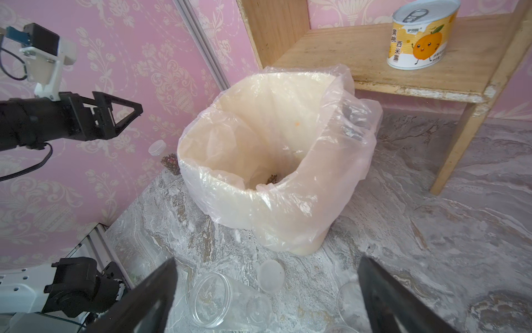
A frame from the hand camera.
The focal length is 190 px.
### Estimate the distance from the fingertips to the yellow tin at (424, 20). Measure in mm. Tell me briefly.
About 346 mm from the yellow tin.

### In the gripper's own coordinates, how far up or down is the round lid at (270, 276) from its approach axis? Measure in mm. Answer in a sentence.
Offset is 274 mm down.

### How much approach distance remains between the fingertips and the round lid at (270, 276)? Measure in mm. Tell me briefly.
Close to 182 mm.

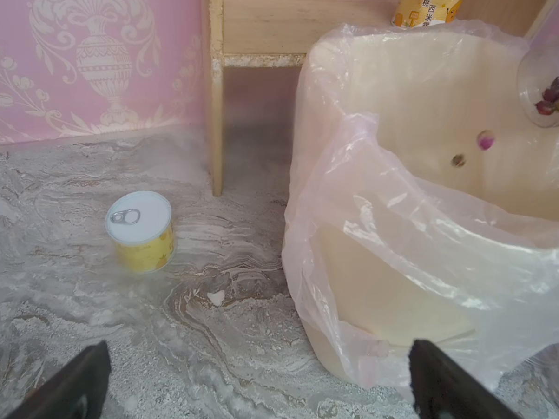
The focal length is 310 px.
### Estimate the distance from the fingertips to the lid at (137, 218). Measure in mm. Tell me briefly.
About 312 mm from the lid at (137, 218).

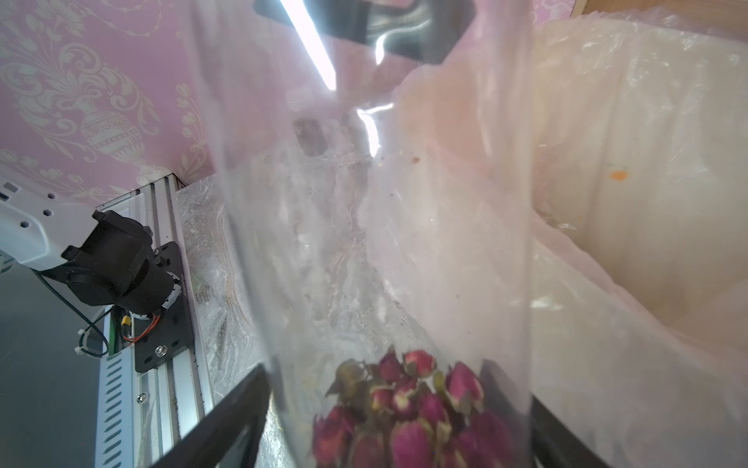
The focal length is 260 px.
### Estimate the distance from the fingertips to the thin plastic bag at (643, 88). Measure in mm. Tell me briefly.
About 268 mm from the thin plastic bag at (643, 88).

